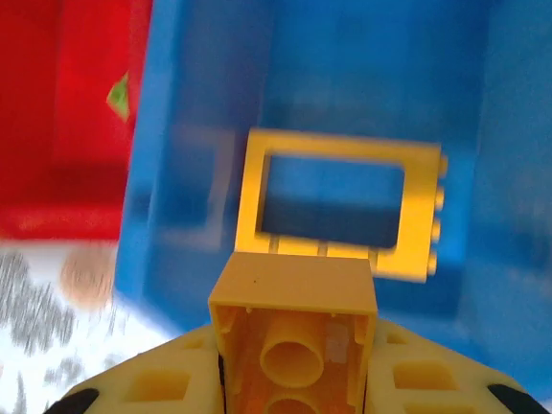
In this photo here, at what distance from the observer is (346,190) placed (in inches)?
8.46

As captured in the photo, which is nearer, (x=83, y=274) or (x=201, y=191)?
(x=201, y=191)

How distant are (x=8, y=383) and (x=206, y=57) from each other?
0.26 metres

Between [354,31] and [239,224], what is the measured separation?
0.438 ft

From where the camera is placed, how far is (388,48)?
0.705ft

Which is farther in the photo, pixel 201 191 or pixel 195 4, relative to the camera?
pixel 201 191

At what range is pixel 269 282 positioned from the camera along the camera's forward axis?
0.241 ft

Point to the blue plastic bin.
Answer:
(514, 163)

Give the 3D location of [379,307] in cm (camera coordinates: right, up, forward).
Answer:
(5.9, -5.7, 21.1)

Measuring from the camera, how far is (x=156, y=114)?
0.12 metres

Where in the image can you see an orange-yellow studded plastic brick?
(293,287)

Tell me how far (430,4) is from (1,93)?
0.25 metres

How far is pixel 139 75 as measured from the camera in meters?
0.16

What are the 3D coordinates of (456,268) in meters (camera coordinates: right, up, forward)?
(0.100, -0.034, 0.205)

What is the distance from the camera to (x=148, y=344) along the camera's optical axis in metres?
0.24

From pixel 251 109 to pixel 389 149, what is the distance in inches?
3.04

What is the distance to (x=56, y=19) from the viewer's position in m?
0.25

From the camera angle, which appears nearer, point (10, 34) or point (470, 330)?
point (470, 330)

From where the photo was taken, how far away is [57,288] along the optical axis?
0.25m
